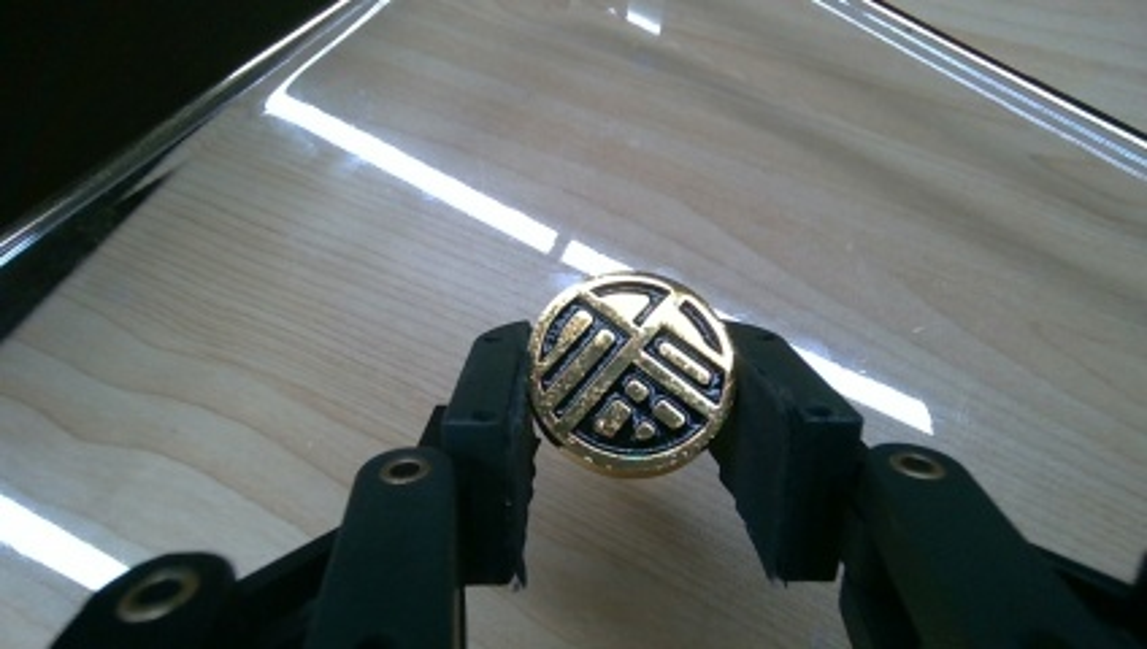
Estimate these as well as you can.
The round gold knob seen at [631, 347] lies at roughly 8.9cm from the camera.
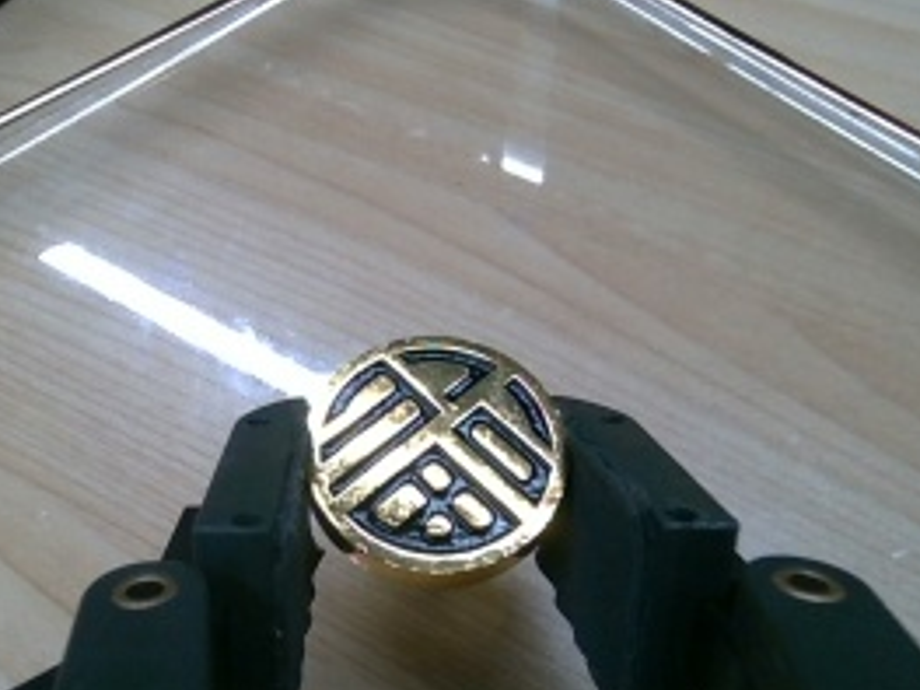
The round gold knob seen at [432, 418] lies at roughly 9.0cm from the camera.
